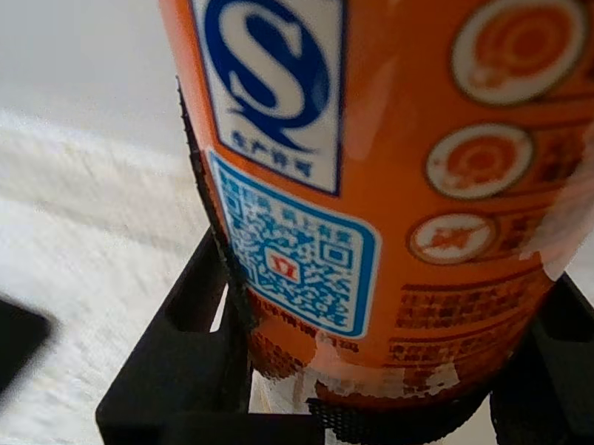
Tell me the distance between the camera and the surface at <83, 313>.
A) 5.1 centimeters
B) 20.8 centimeters
C) 8.2 centimeters
D) 13.0 centimeters
Answer: B
Distance from the surface at <11, 353> to the surface at <140, 284>?
A) 2.7 centimeters
B) 5.5 centimeters
Answer: B
Need depth of the surface at <44, 262> from the camera.
A) 31.8 centimeters
B) 22.7 centimeters
Answer: B
